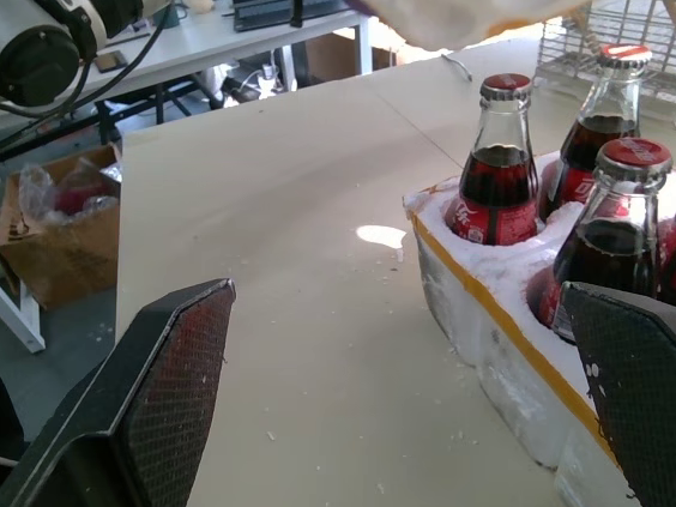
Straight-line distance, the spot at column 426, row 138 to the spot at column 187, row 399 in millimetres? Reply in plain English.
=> Estimated: 581 millimeters.
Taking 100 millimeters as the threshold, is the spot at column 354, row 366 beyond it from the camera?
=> Yes.
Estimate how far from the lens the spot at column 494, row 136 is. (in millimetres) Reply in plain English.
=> 270 millimeters or so.
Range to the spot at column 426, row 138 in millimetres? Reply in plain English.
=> About 611 millimeters.
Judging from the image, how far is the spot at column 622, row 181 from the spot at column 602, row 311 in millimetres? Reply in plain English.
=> Estimated: 137 millimeters.
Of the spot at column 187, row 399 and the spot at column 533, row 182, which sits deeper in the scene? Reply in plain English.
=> It's the spot at column 533, row 182.
